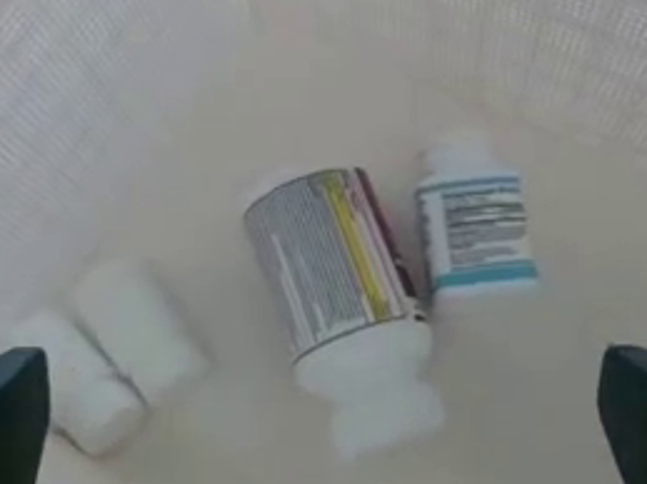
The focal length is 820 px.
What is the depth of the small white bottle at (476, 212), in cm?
40.2
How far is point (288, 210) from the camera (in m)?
0.372
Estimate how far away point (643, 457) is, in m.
0.099
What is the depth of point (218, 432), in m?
0.415
